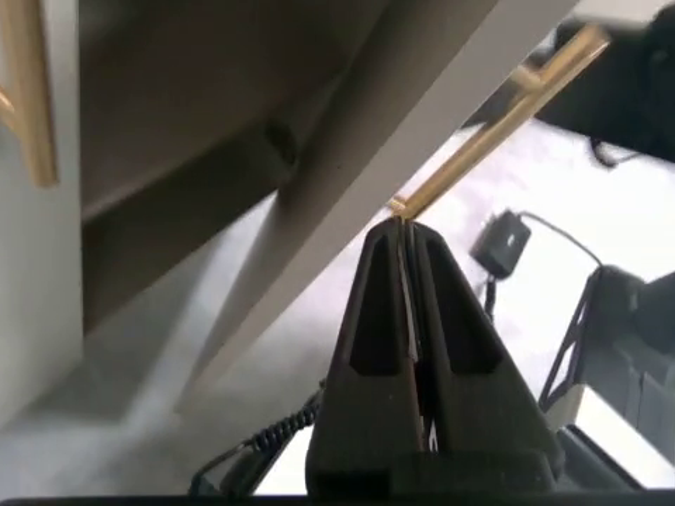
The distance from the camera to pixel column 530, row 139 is 1468 mm.
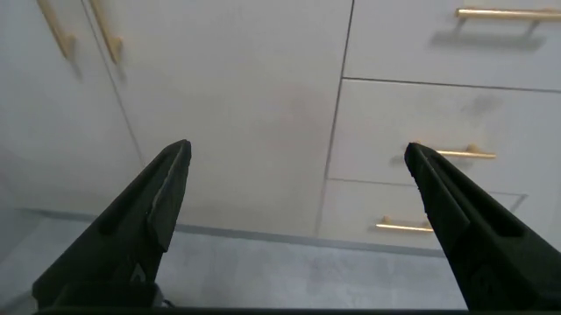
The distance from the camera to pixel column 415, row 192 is 584 mm.
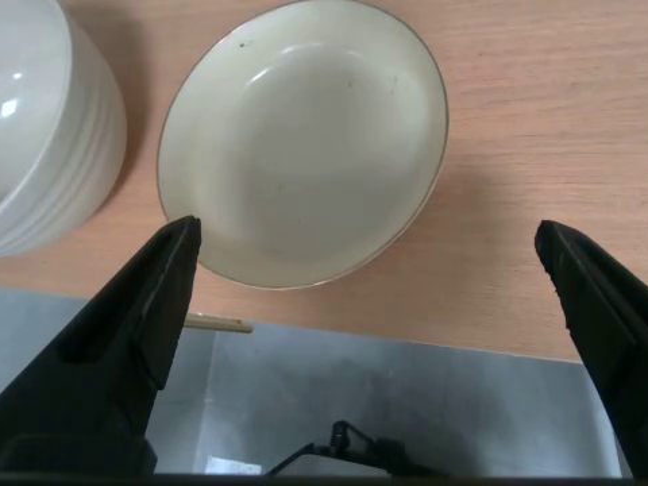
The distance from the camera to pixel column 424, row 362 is 887 mm.
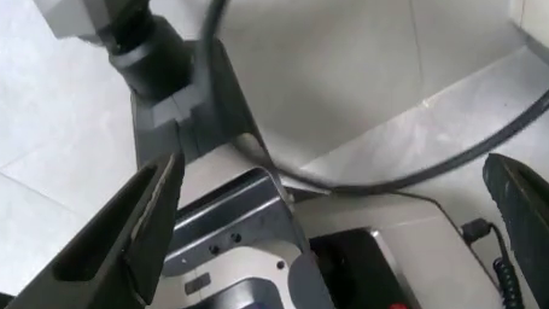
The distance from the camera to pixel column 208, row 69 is 478 mm.
